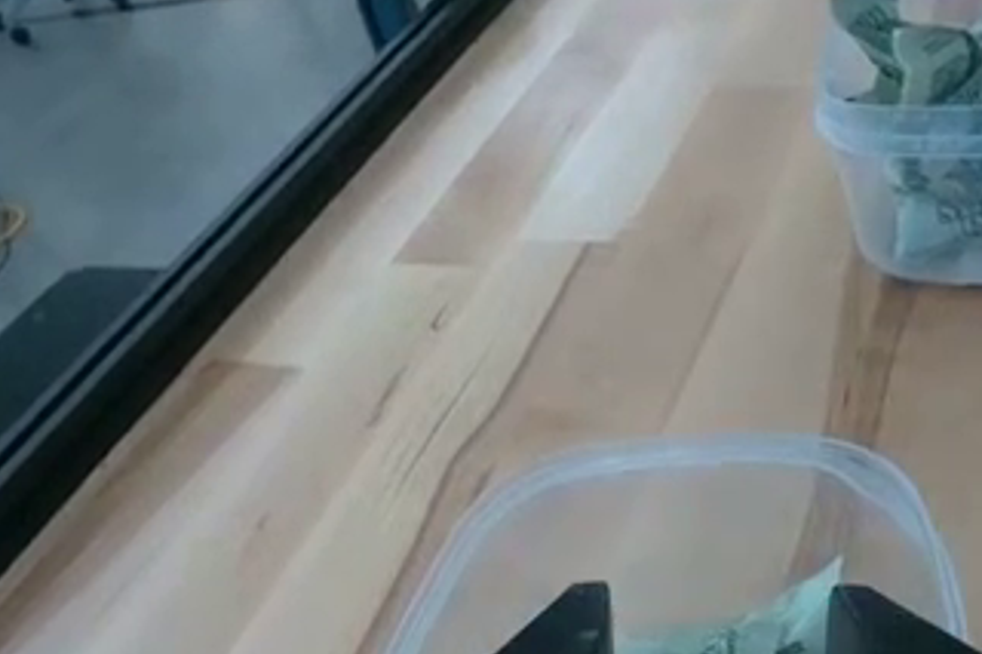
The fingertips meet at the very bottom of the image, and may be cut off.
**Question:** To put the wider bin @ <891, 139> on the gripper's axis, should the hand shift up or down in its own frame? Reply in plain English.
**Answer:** In the tool frame, pointing straight at the wider bin @ <891, 139> requires the gripper to move up.

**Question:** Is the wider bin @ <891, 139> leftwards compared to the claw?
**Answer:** nope

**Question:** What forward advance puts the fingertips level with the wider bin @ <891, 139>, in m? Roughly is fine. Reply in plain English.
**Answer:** The forward offset of the wider bin @ <891, 139> from the gripper's fingertips along the tool axis is 0.15 m.

